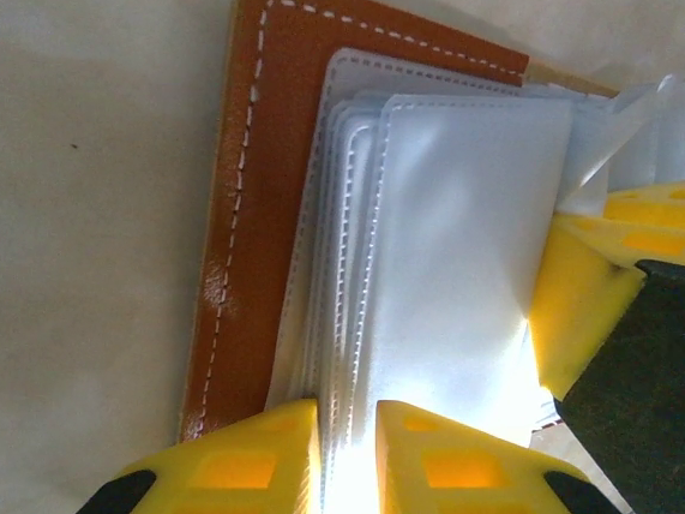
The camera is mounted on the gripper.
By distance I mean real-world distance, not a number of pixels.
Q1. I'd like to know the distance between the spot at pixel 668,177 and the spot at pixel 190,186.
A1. 12.4 centimetres

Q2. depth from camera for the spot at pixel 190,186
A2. 7.0 centimetres

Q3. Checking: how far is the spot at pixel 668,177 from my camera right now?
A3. 12.5 centimetres

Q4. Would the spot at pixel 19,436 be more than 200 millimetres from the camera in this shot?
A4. nope

